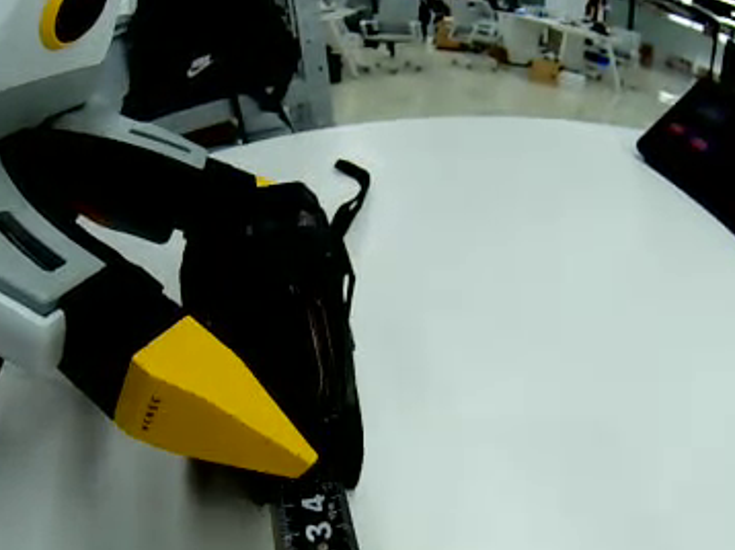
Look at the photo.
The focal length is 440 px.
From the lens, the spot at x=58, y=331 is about 0.079 m away.
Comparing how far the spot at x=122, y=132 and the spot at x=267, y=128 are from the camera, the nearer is the spot at x=122, y=132.
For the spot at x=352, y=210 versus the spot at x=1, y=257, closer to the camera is the spot at x=1, y=257.
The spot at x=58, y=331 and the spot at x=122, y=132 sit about 0.108 m from each other.
